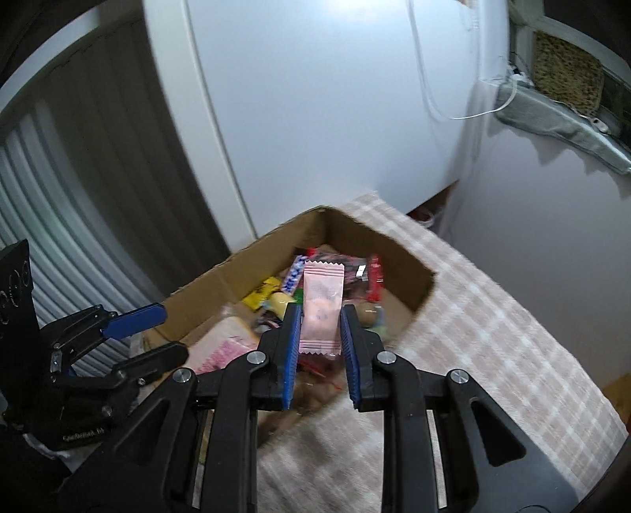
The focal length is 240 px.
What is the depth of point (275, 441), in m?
0.165
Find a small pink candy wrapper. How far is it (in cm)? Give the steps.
Location: (323, 278)
Opposite edges: (319, 353), (324, 262)
Apparent span = √((324 − 319)² + (353 − 262)²) = 91 px
Actual span ≈ 5.0 cm
Depth = focal length × actual span / apparent span = 240 × 5.0 / 91 = 13.2 cm
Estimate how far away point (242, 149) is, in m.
0.246
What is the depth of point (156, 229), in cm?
35.2
